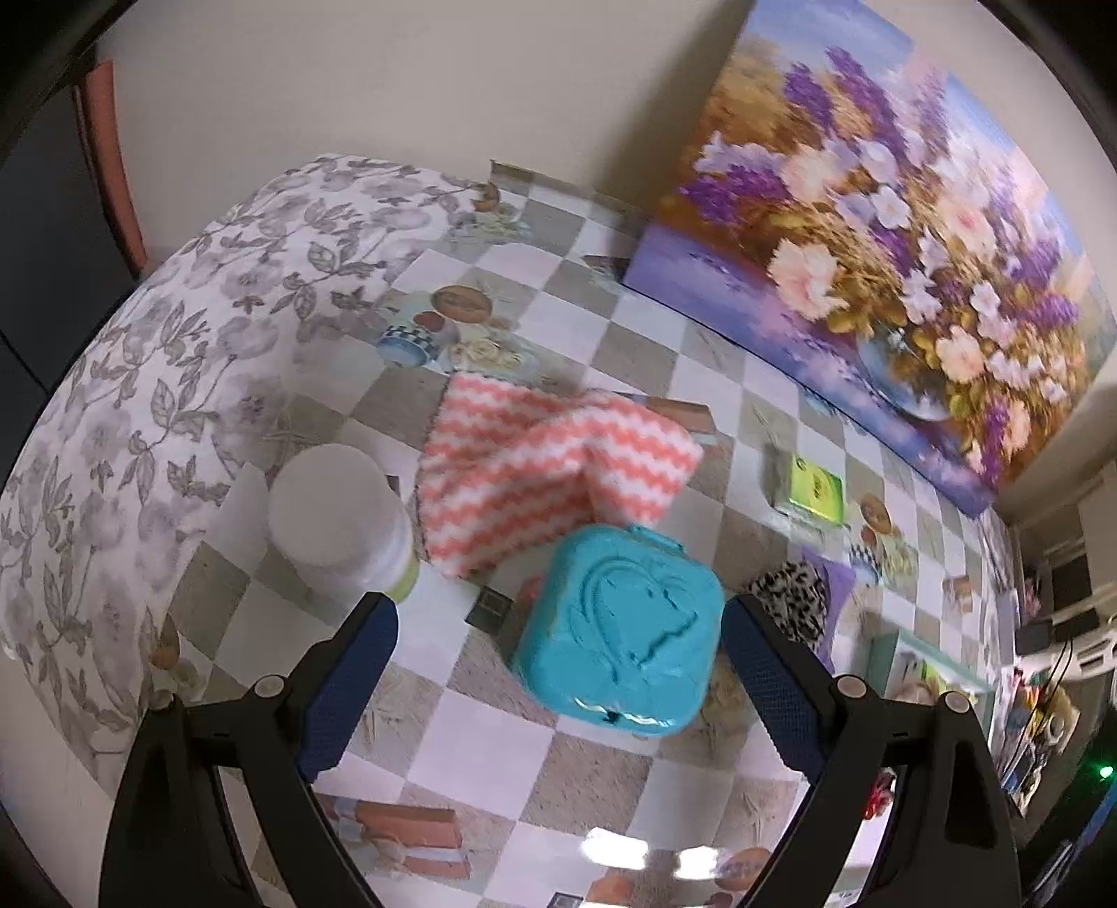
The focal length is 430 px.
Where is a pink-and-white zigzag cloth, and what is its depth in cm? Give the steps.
Location: (517, 468)
Edge pixels: (419, 469), (671, 502)
Size in the image = sqrt((671 - 419)**2 + (502 - 469)**2) = 254 px
Physical size ~ 15.7 cm
Depth = focal length * physical size / size in the image = 430 * 15.7 / 254 = 26.6 cm
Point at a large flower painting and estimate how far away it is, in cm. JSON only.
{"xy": [851, 222], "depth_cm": 26.1}
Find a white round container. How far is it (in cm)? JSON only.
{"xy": [339, 522], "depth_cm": 14.0}
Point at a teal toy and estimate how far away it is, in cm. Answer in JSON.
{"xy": [618, 645], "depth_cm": 15.9}
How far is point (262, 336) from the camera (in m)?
0.276
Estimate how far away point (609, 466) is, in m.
0.240
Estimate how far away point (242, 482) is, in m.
0.229
